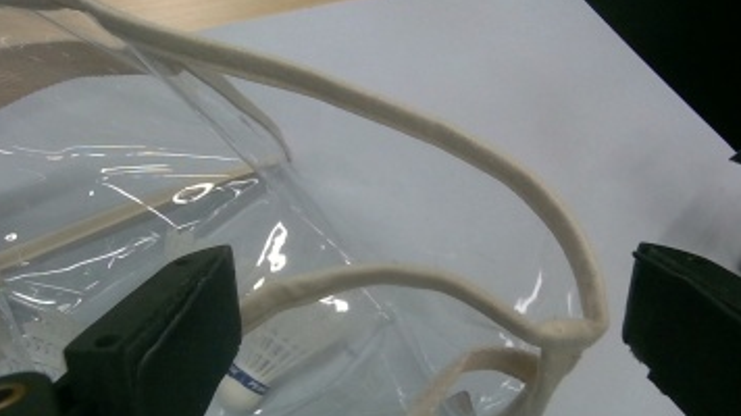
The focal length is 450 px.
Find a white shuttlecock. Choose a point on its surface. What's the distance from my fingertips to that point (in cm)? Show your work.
Where the fingertips would meet: pixel (426, 267), depth ~ 11.4 cm
White shuttlecock: pixel (300, 333), depth ~ 30.1 cm
Ahead = object depth - fingertip depth = 30.1 - 11.4 = 18.7 cm
Right of the fingertips ~ -6.7 cm
Down from the fingertips ~ 5.7 cm
Total distance = sqrt(ahead**2 + right**2 + down**2) = sqrt(18.7**2 + (-6.7)**2 + 5.7**2) = 20.7 cm
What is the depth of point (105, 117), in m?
0.32
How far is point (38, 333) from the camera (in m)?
0.25
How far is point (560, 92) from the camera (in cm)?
50.9
